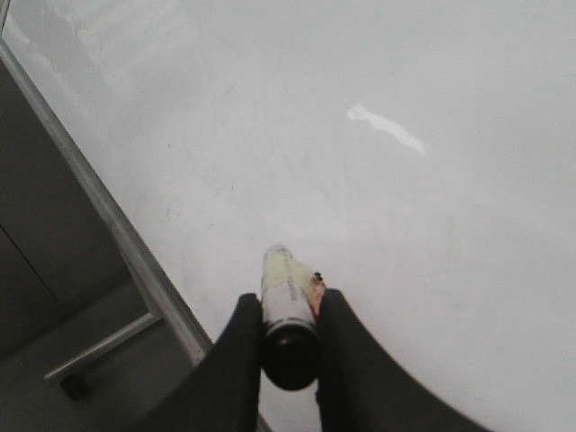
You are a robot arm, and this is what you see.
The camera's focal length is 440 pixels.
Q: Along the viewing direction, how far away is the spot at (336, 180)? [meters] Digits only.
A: 0.213
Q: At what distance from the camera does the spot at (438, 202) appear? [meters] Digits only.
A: 0.179
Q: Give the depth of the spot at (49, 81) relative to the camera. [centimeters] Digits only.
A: 45.4
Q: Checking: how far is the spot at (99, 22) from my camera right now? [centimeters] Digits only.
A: 38.3
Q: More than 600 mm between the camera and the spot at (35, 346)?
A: yes
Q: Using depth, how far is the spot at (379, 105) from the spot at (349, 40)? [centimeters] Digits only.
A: 3.8
